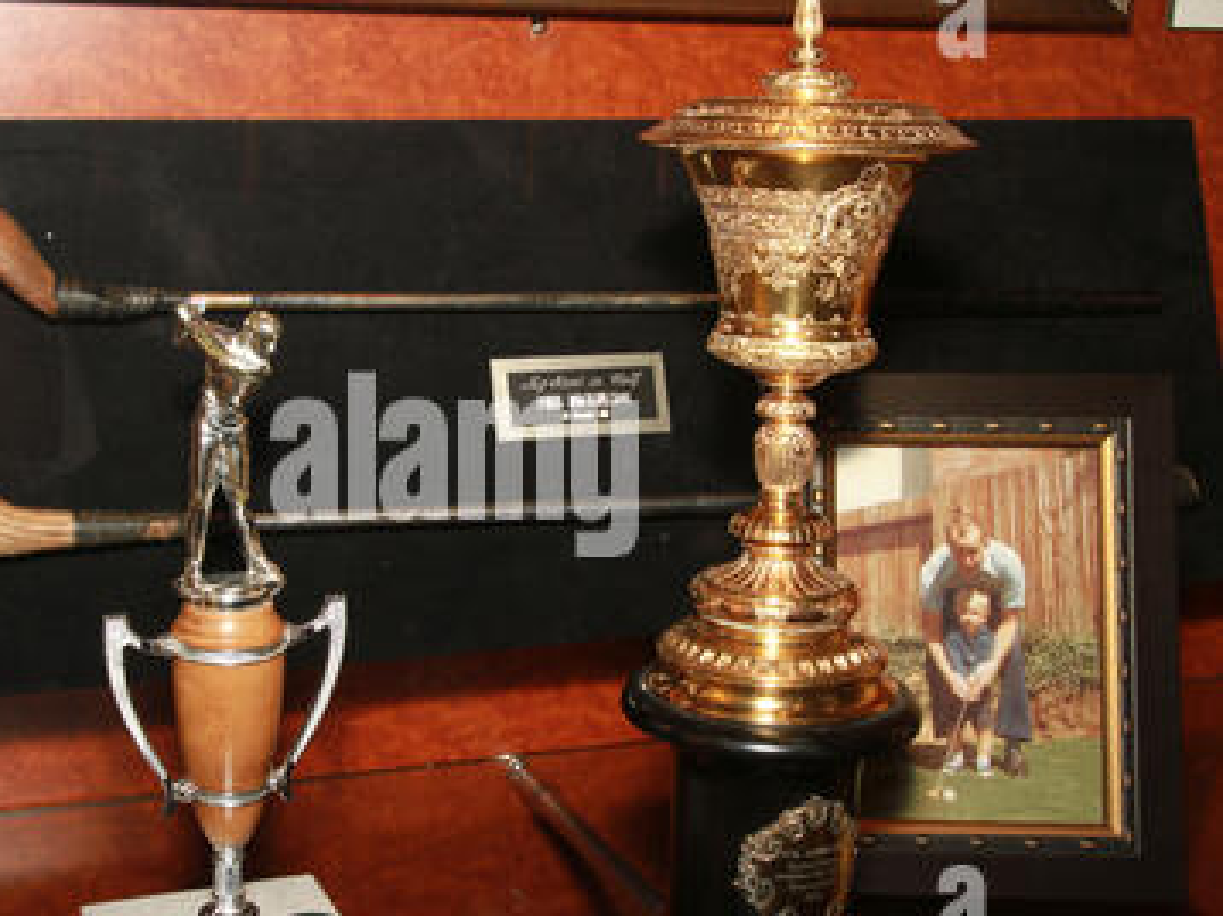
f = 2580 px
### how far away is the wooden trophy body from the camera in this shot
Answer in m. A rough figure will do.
1.3

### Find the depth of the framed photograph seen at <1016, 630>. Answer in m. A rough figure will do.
1.5

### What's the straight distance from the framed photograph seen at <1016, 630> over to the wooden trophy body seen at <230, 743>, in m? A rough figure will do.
0.5

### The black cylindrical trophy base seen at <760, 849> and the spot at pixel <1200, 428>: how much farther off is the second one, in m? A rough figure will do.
0.4

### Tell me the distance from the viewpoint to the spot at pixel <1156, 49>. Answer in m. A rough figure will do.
1.7

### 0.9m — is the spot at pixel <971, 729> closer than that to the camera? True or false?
false

